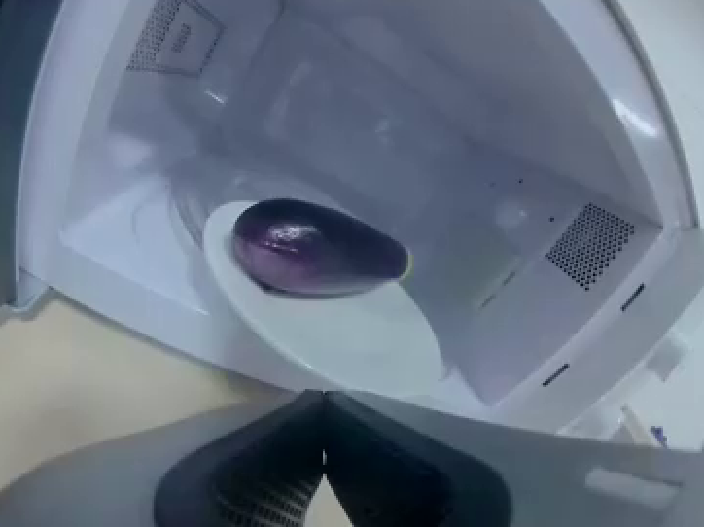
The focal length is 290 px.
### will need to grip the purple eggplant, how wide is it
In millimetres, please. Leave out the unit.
46

